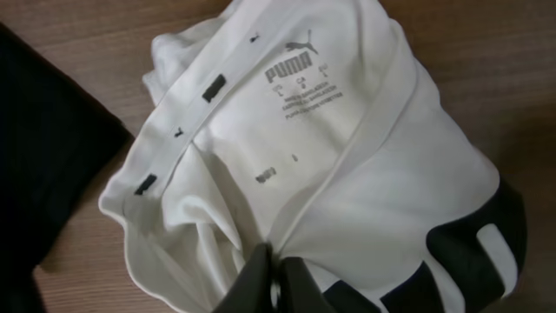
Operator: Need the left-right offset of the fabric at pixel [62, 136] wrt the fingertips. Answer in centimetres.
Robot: I'd say 13.5 centimeters to the left.
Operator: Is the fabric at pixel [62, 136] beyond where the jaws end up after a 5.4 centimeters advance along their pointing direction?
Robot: yes
